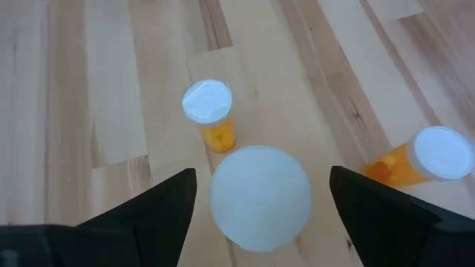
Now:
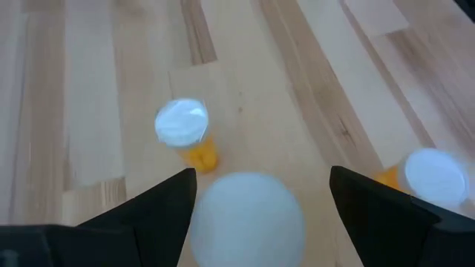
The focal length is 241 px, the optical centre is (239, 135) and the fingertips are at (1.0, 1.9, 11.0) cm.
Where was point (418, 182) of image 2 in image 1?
[427, 157]
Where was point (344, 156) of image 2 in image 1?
[355, 137]
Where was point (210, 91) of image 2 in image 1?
[226, 74]
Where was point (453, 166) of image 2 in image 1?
[460, 142]
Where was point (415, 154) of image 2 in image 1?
[424, 132]
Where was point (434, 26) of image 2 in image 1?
[448, 11]
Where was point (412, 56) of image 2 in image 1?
[424, 42]
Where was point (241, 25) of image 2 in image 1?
[255, 11]
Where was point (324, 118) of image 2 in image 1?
[336, 101]
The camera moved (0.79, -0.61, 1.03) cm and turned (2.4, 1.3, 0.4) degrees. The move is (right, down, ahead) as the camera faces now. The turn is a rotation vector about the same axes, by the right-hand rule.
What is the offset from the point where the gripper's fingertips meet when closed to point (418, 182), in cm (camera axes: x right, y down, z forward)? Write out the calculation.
Match in image 1: (427, 157)
Lens distortion: small
Without the rotation = (427, 157) rotated by (-2.4, -1.3, -0.4) degrees = (419, 165)
Shift in y = 165 - 182 = -17 px
Pixels from centre = 165 - 135 = 30 px
Depth = (focal length * move down - pixels from centre * move ahead) / shift = (241 * (-0.61) - 30 * 1.03) / (-17) = (-147.01 - 30.9) / (-17) = -177.91 / (-17) = 10.5 cm
Right of the camera = (x - centre x) * depth / focal length = (418 - 239) * 10.5 / 241 = 7.8 cm
Down from the camera = (y - centre y) * depth / focal length = (182 - 135) * 10.5 / 241 = 2.0 cm
From the fingertips = (right, down, depth) - fingertips = (7.8, 2.0, 10.5) - (1.0, 1.9, 11.0) = (6.8, 0.1, -0.5) cm
Between the fingers? no
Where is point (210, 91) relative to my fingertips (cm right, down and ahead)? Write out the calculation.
Match in image 1: (226, 74)
Lens distortion: small, but the shift is too small to rely on once the turn is undone
Depth ≈ 19.4 cm
Right of the camera = (x - centre x) * depth / focal length = (210 - 239) * 19.4 / 241 = -2.3 cm
Down from the camera = (y - centre y) * depth / focal length = (91 - 135) * 19.4 / 241 = -3.5 cm
From the fingertips = (right, down, depth) - fingertips = (-2.3, -3.5, 19.4) - (1.0, 1.9, 11.0) = (-3.3, -5.4, 8.4) cm
Between the fingers? no
